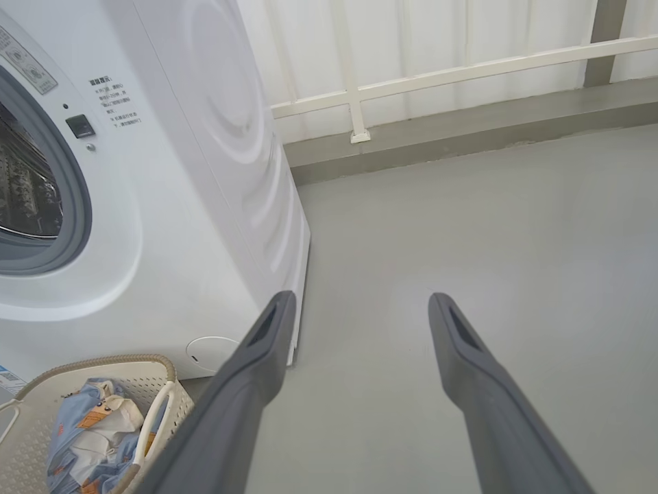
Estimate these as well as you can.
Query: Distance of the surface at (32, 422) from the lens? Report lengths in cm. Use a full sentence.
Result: The range from the camera to the surface at (32, 422) is 52.6 cm.
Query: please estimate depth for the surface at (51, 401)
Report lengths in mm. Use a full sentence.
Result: From the lens, the surface at (51, 401) is about 553 mm away.
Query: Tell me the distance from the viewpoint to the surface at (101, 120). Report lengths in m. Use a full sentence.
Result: The range from the camera to the surface at (101, 120) is 0.337 m.
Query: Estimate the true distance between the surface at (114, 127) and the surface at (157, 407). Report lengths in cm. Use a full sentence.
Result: The surface at (114, 127) and the surface at (157, 407) are 32.7 cm apart.
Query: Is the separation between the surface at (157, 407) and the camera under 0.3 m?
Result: No
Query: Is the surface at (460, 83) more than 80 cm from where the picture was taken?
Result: Yes
